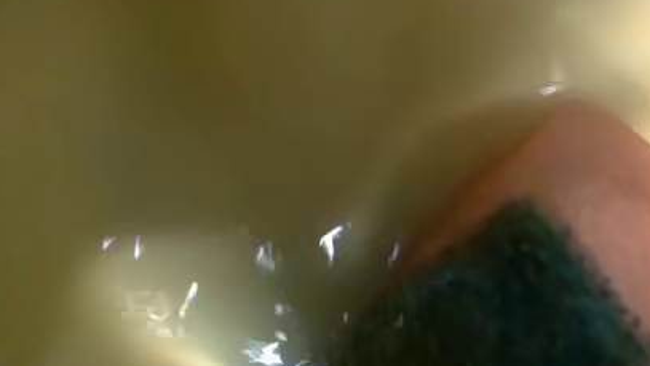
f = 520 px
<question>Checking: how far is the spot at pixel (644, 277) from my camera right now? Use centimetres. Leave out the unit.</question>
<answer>6</answer>
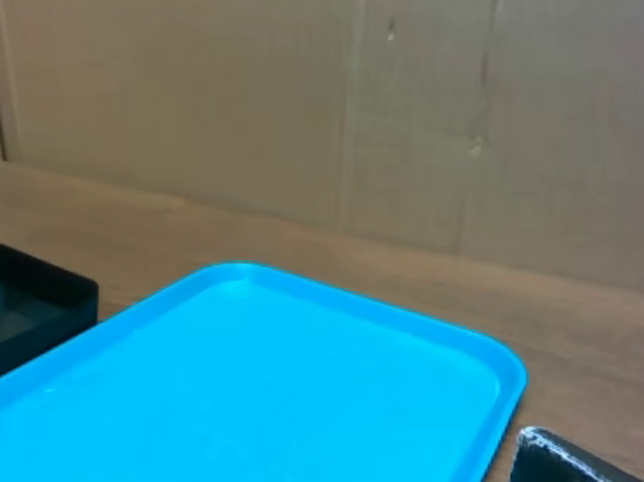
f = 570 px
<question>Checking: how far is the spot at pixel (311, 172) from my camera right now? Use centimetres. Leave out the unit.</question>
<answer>69</answer>
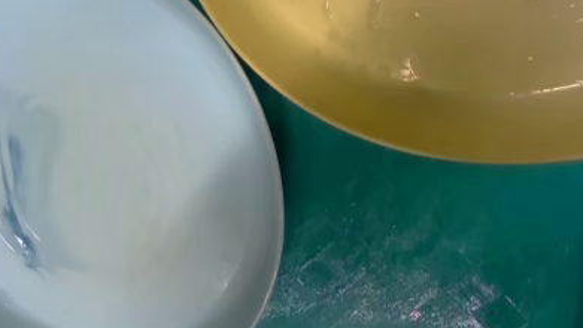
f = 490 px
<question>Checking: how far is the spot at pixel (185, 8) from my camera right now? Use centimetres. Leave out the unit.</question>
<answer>16</answer>
